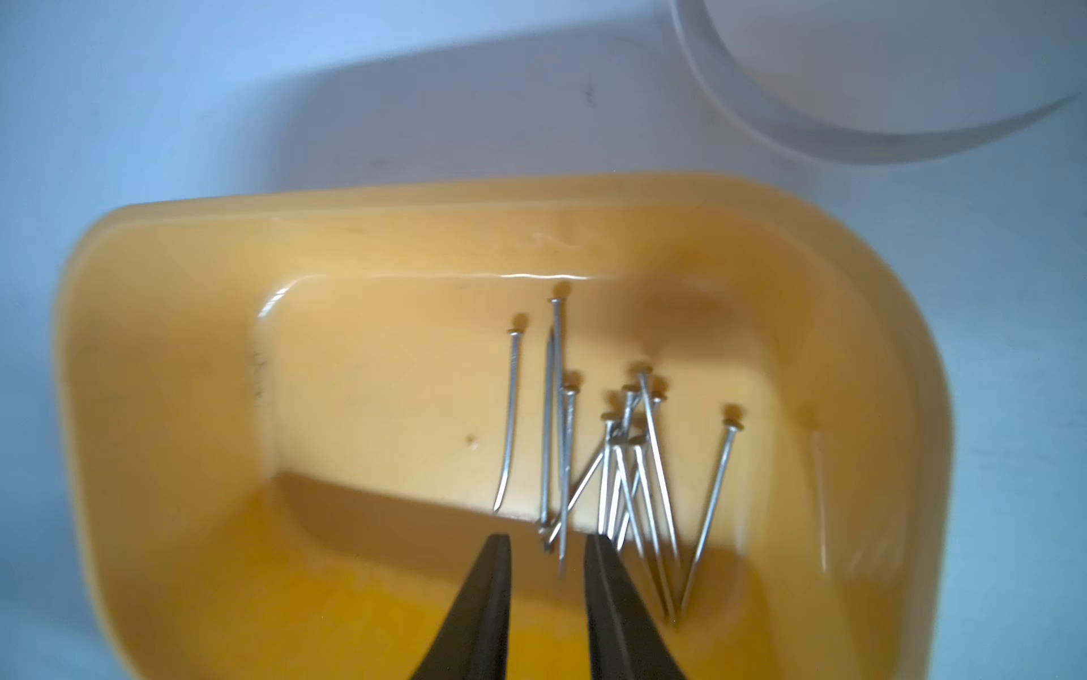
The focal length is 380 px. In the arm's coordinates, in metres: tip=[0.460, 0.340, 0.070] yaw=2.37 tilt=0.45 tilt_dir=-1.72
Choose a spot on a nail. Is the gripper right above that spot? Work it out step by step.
Nail: pixel (515, 334)
Where the gripper would land: (584, 462)
Error right in the image ~ -0.027 m
Error up in the image ~ 0.046 m
Image right, in the arm's axes = (cos(yaw), sin(yaw)) = (cos(2.37), sin(2.37)) = (-0.717, 0.697)
Image up, in the arm's axes = (-sin(yaw), cos(yaw)) = (-0.697, -0.717)
Move = error right * image right + error up * image up = -0.027 * (-0.717, 0.697) + 0.046 * (-0.697, -0.717) = (-0.013, -0.052) m
Target = tip + move = (0.460, 0.340) + (-0.013, -0.052) = (0.447, 0.288) m
Length of the move = sqrt((-0.013)**2 + (-0.052)**2) = 0.054 m
Lined up (within 0.02 m)? 0.054 >= 0.02, so no
